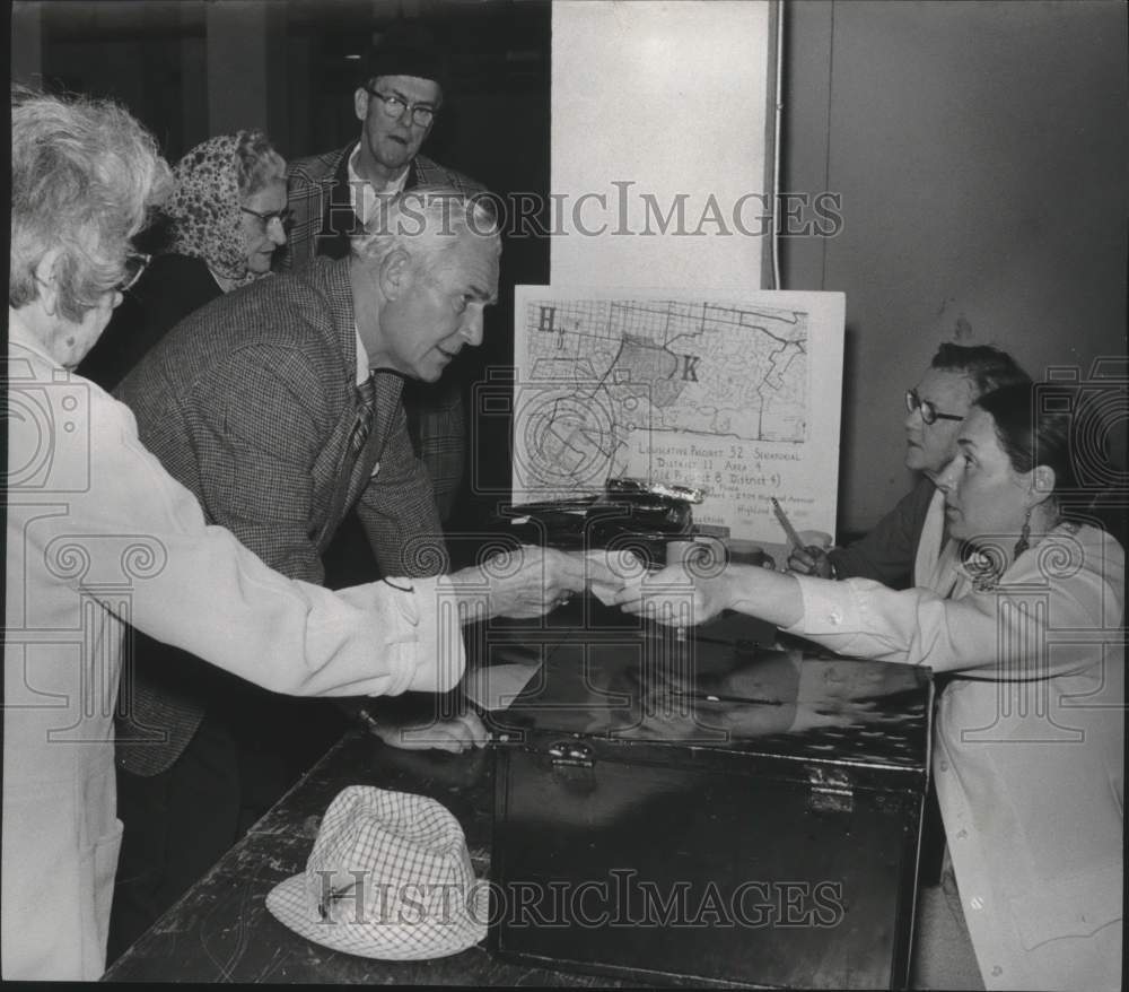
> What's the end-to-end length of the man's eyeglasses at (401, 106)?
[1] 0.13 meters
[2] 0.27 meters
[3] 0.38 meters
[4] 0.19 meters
1
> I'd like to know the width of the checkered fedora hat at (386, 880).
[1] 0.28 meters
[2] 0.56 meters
1
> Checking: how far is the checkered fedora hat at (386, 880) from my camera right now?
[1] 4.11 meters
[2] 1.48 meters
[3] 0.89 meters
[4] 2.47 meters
4
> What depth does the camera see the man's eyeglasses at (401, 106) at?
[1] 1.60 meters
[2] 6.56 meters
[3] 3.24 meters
3
